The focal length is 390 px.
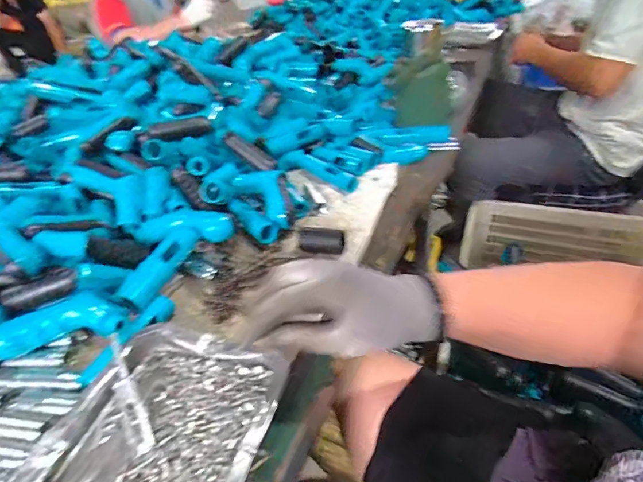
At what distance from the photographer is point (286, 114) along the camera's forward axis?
0.766m

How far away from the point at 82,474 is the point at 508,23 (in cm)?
194.7

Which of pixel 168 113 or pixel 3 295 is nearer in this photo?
pixel 3 295

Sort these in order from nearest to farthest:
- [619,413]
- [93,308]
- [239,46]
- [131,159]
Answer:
1. [93,308]
2. [619,413]
3. [131,159]
4. [239,46]

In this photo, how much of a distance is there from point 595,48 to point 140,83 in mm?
967

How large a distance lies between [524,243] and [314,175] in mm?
774

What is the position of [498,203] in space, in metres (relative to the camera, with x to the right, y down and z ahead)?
(0.497, -0.104, 1.090)

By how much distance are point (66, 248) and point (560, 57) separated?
3.542 feet

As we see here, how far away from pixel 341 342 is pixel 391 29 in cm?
120.1

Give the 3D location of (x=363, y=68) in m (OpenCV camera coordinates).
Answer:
(0.106, -0.433, 0.971)

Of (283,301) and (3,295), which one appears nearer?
(283,301)

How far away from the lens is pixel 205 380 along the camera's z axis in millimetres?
385

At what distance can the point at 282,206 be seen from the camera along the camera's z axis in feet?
1.856

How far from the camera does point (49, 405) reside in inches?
14.96

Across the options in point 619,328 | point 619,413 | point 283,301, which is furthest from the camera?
point 619,413

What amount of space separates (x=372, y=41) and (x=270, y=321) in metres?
1.178

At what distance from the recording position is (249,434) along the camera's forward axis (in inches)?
12.78

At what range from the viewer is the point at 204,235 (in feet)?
1.686

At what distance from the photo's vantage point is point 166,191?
23.55 inches

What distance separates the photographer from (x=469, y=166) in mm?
1057

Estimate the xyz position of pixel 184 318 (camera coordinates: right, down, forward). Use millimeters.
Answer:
(-168, 95, 474)

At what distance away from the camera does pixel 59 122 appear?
0.680 m

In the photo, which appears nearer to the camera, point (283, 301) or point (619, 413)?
point (283, 301)
